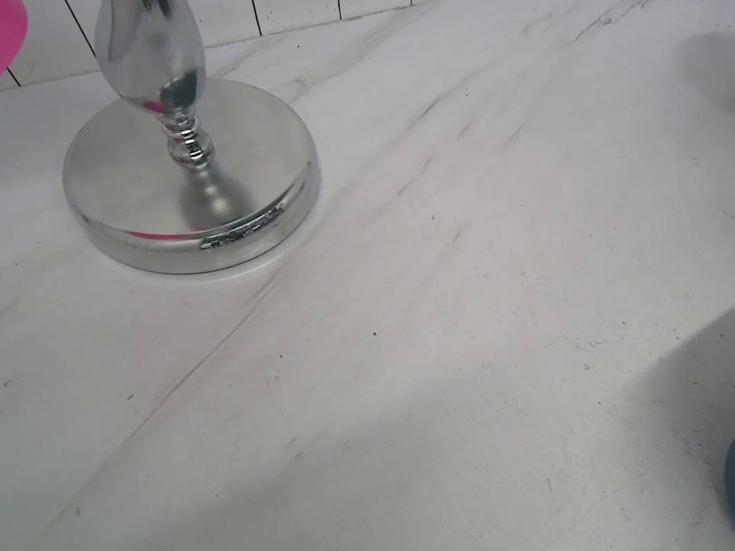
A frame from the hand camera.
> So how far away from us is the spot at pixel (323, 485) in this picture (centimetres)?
21.9cm
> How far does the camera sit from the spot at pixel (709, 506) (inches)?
7.9in
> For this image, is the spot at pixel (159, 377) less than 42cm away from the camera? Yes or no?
yes
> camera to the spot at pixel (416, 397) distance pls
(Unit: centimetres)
24.2cm
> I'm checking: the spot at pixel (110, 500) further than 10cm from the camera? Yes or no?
yes
